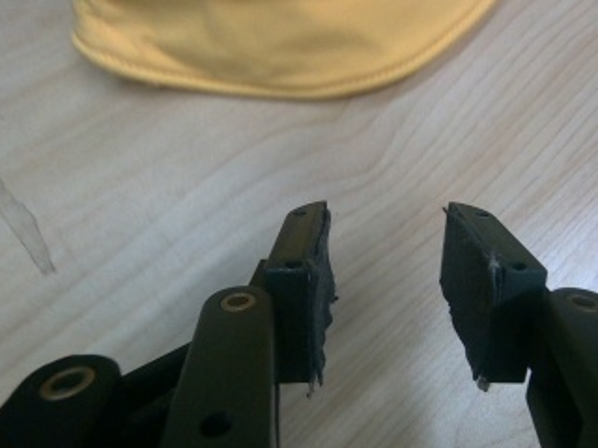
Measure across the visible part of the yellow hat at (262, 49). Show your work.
Real size ≈ 13.9 cm
Opposite edges: (79, 49), (443, 49)
Apparent size = 443 − 79 = 364 px
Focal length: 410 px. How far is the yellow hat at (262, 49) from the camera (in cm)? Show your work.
Depth = focal length × real size ÷ apparent size = 410 × 13.9 ÷ 364 = 15.7 cm
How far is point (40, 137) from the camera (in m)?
0.161
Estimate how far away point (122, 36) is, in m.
0.147
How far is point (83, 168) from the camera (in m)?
0.158
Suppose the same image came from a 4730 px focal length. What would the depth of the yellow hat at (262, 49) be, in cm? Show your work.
Depth = focal length × real size ÷ apparent size = 4730 × 13.9 ÷ 364 = 180.6 cm
